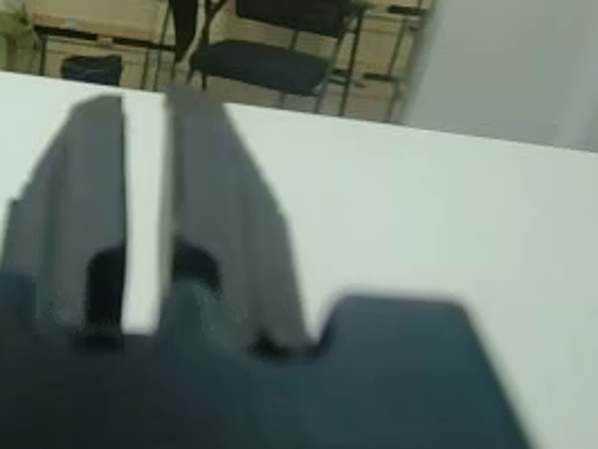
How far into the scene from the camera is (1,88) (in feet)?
1.804

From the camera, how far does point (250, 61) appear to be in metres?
2.342

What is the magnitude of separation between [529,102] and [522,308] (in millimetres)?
2429

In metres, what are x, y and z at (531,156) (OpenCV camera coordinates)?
(0.215, -0.067, 0.692)

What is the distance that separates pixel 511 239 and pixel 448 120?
232.2cm

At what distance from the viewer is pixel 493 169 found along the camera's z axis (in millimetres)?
635

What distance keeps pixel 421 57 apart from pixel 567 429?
2.500 metres

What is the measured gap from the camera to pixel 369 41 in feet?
9.064

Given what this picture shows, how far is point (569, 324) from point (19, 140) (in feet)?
1.198

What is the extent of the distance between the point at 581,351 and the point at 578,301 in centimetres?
5.7

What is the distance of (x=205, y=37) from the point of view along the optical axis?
2469 millimetres

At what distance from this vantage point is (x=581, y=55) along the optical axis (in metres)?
2.585

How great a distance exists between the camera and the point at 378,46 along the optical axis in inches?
109.01

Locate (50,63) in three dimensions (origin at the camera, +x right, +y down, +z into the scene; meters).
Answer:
(-1.012, -0.664, 2.569)

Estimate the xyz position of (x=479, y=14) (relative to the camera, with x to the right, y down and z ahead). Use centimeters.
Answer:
(65.1, -77.6, 258.4)

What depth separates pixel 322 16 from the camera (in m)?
2.504

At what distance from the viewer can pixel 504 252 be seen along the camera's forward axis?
469 millimetres
